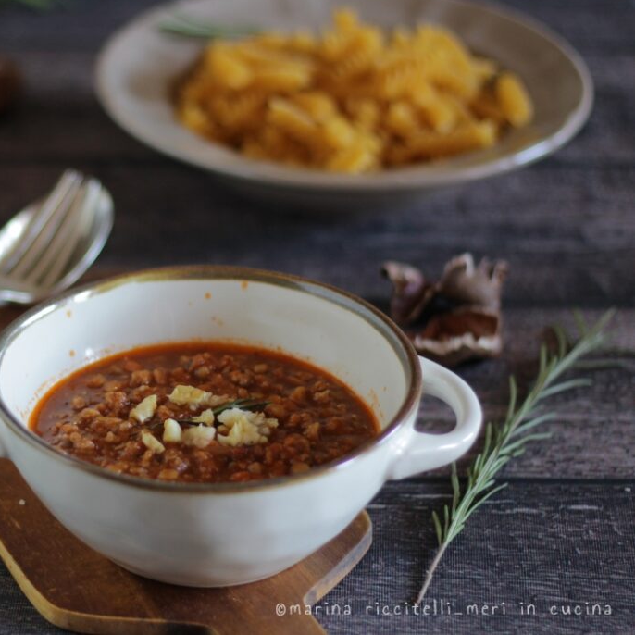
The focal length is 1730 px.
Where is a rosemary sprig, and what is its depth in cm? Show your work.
Position in the image: (516, 431)
Opposite edges: (417, 601), (607, 312)
Apparent span = √((607 − 417)² + (601 − 312)²) = 346 px
True span ≈ 11.1 cm
Distance from the camera = focal length × true span / apparent span = 1730 × 11.1 / 346 = 55.5 cm
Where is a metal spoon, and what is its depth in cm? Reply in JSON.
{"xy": [2, 281], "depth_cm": 61.9}
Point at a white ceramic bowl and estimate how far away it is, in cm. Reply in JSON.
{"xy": [205, 509], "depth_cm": 44.9}
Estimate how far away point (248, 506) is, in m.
0.449
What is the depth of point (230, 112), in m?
0.685
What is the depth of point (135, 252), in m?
0.680
